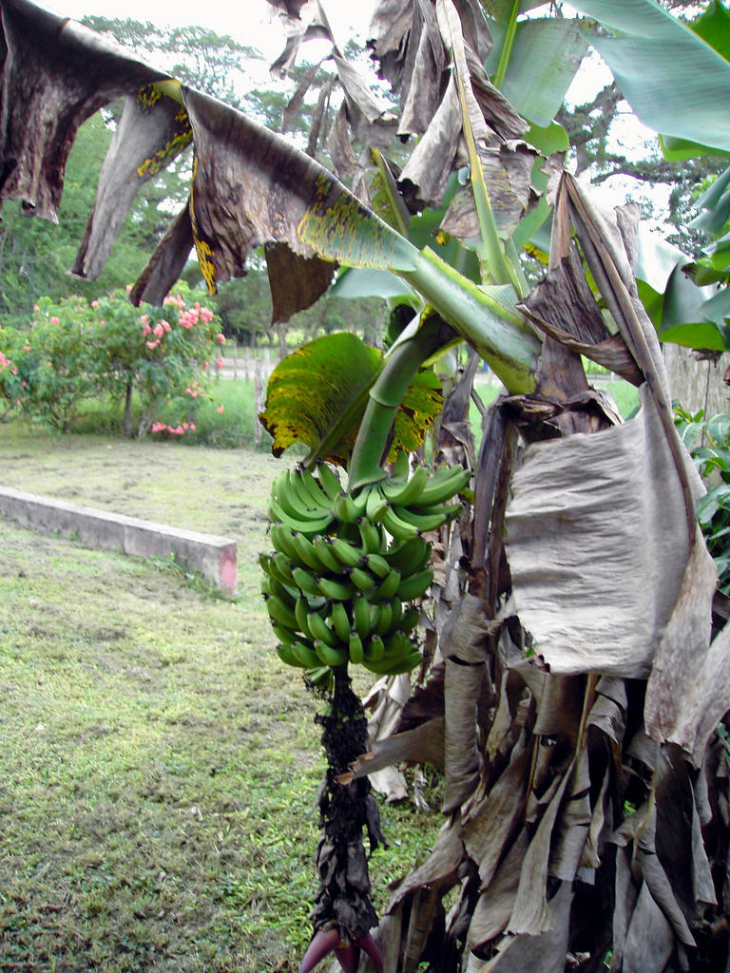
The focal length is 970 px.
Query: What distance is the green banana near x=298, y=520 from the camera at? Roughly is fine. Tell me briefly.
Result: Somewhere near 2.5 m.
Query: What depth would a depth sensor at the camera report for the spot at x=534, y=476? Roughly is fine. Tell me briefly.
Result: About 2.1 m from the camera.
Query: Find the distance between the green banana leaf near x=338, y=399 and the banana bunch near x=353, y=566. Roughly is fine. Tell me briefly.
Result: About 0.5 m.
Query: Can you measure the green banana near x=298, y=520 to the banana stem near x=393, y=399? Roughly is fine. Tell me briefly.
Result: That's roughly 0.4 m.
